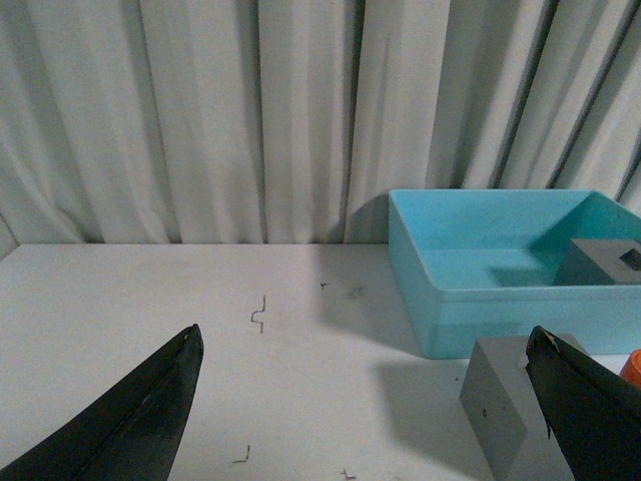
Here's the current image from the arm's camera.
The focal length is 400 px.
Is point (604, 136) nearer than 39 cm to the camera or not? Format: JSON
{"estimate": false}
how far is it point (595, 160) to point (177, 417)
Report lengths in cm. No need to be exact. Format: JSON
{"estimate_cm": 66}
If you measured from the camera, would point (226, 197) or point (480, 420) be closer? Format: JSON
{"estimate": "point (480, 420)"}
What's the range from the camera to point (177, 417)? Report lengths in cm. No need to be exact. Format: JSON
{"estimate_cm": 9}
